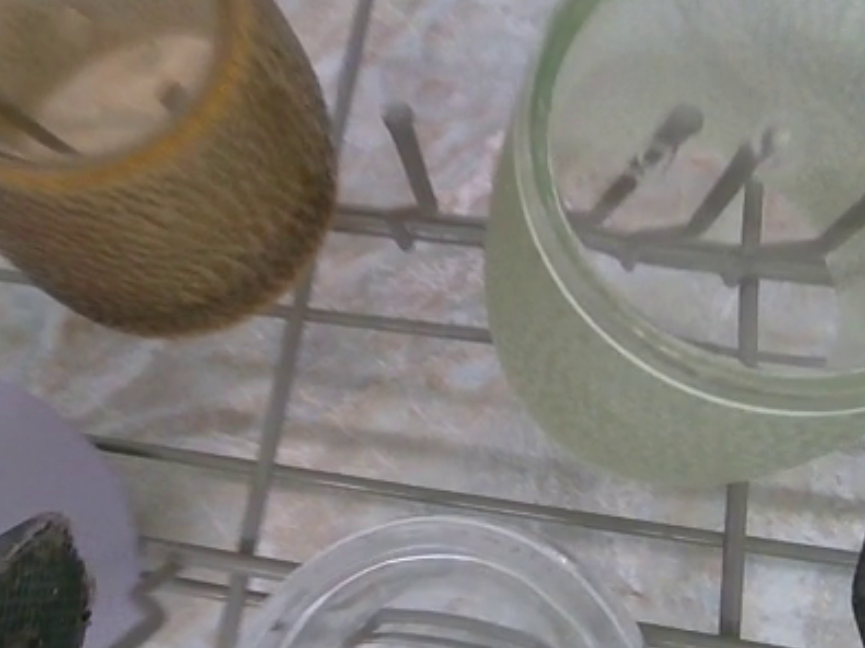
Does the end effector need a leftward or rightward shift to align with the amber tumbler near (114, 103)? Left.
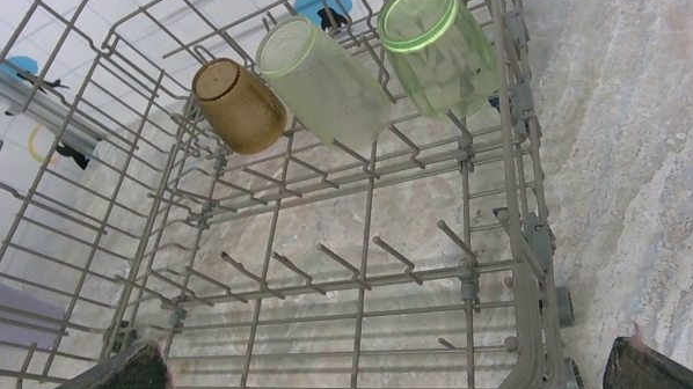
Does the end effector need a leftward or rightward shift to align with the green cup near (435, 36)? Right.
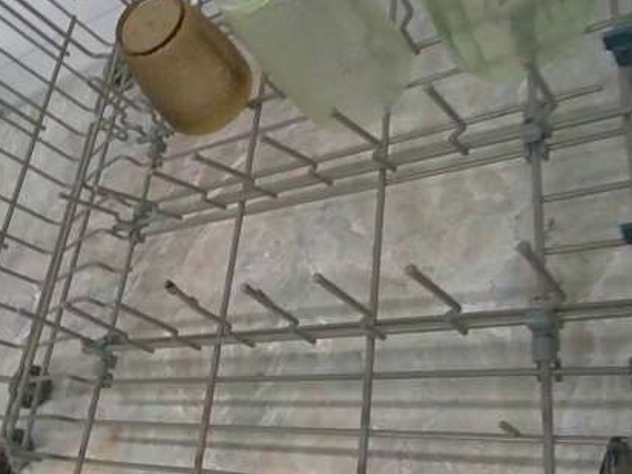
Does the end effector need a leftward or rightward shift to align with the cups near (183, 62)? Left.
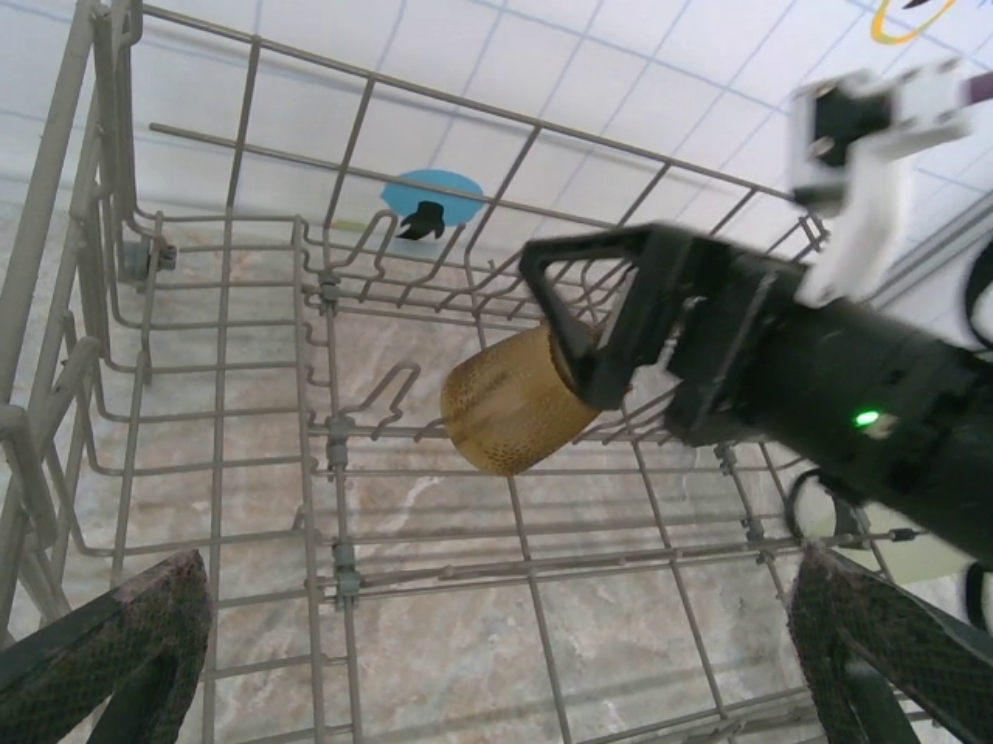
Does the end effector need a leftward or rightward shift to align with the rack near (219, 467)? Left.
